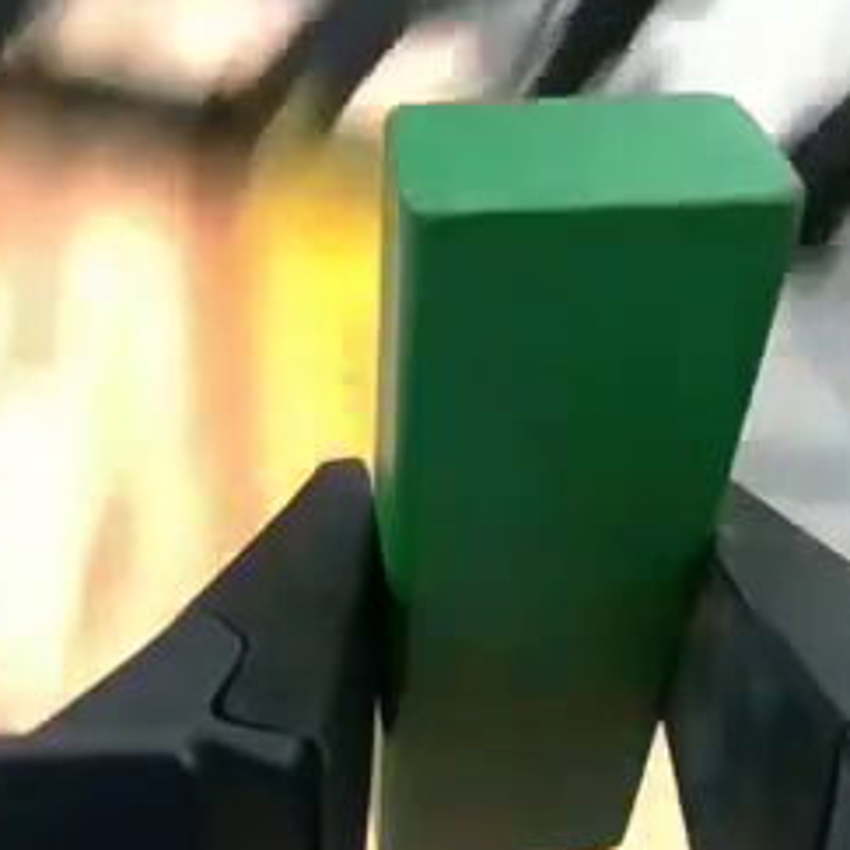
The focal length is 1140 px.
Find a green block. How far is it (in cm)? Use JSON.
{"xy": [589, 215], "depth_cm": 6.7}
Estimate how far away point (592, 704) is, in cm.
9.3
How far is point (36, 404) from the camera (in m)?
0.510
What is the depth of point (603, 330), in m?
0.071
